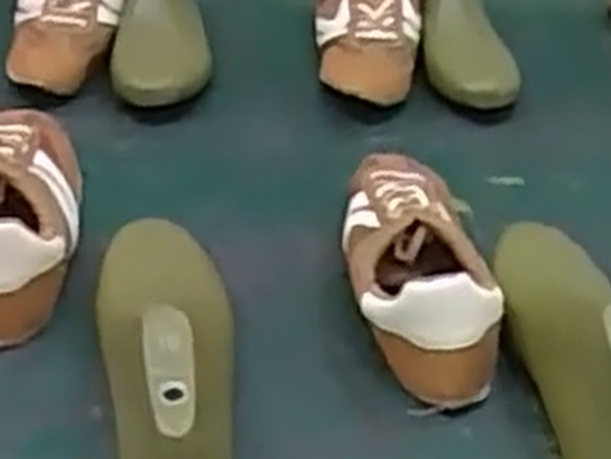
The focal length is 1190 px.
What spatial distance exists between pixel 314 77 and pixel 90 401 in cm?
46.7

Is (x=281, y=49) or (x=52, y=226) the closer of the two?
(x=52, y=226)

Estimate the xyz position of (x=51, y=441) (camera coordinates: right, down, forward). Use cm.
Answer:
(-15.2, 12.6, 71.8)

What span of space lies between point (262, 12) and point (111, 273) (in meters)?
0.519

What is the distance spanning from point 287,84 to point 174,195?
0.734 feet

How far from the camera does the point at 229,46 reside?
1177 mm

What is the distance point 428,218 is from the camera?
82.4 cm

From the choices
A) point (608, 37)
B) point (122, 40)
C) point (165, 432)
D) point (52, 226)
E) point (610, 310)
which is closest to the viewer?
point (165, 432)

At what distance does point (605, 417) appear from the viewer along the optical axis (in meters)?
0.685

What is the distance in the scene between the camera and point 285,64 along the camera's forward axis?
1127 millimetres

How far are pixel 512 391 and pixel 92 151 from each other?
16.08 inches

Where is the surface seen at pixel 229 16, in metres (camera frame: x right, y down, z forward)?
(-0.081, -0.227, 1.260)

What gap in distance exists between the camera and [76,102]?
1035 mm

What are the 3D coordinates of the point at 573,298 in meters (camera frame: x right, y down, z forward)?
(0.172, 0.044, 0.770)

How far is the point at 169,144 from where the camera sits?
1.014 metres

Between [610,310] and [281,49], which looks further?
[281,49]

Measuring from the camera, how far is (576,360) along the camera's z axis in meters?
0.742

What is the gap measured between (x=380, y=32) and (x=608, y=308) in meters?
0.462

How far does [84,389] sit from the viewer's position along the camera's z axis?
0.759 metres

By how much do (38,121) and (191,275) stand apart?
0.246 meters

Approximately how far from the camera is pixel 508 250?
2.807 feet

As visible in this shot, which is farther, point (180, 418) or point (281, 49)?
point (281, 49)

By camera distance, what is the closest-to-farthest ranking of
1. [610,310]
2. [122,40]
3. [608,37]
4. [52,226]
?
1. [610,310]
2. [52,226]
3. [122,40]
4. [608,37]
